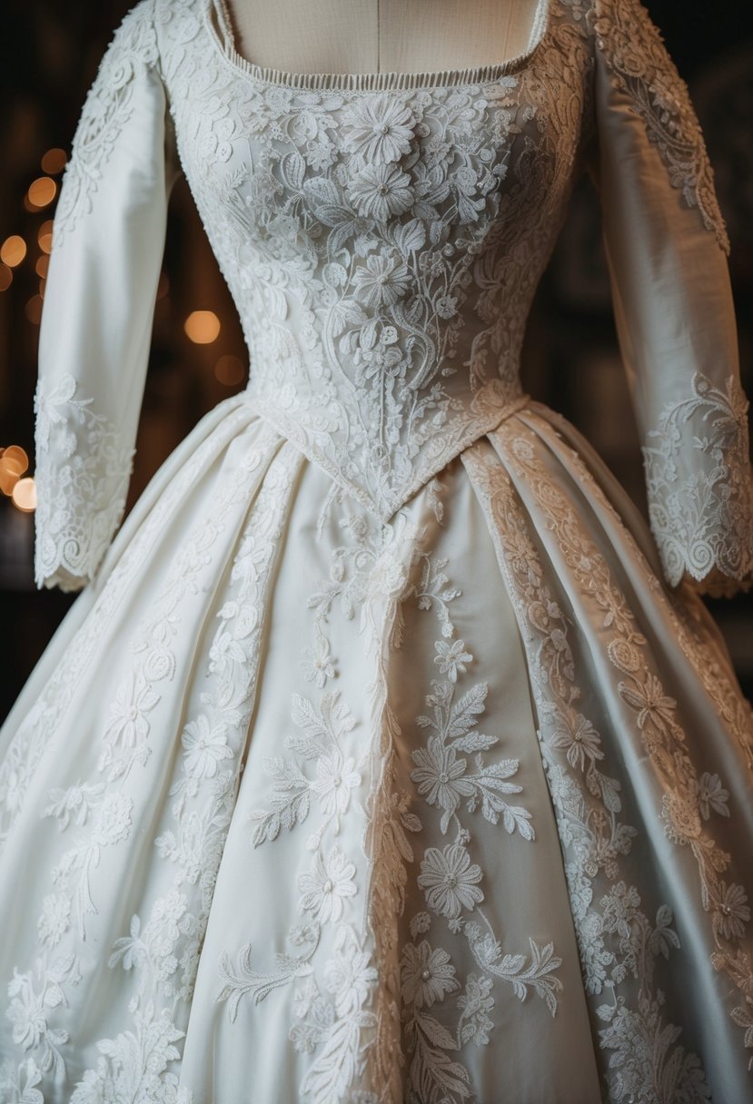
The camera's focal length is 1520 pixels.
estimated width of the lace sleeve cuff at 74,485 (metres) = 0.07
the lace sleeve cuff at 74,485 size along longest axis (metres) = 0.18
the lace sleeve cuff at 74,485 depth value (metres) = 1.25
